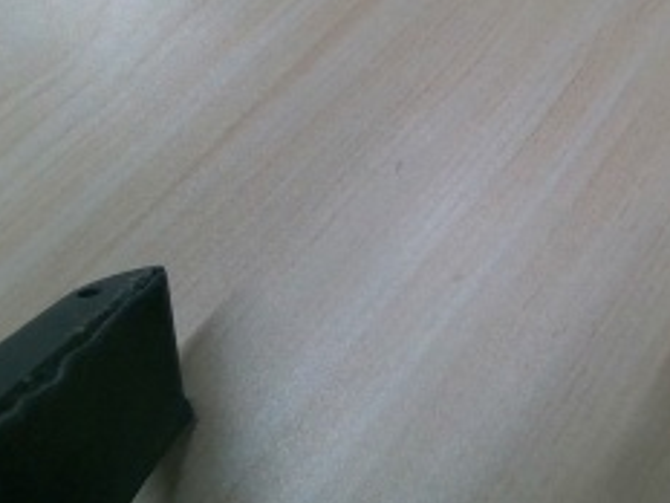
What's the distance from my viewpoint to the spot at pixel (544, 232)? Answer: 10.8 cm
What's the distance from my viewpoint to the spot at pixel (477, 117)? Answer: 12.1 cm
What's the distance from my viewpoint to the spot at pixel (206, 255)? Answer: 11.4 cm
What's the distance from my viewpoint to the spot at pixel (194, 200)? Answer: 12.0 cm
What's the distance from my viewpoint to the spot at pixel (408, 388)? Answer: 9.9 cm
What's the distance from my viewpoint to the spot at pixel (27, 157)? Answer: 12.8 cm
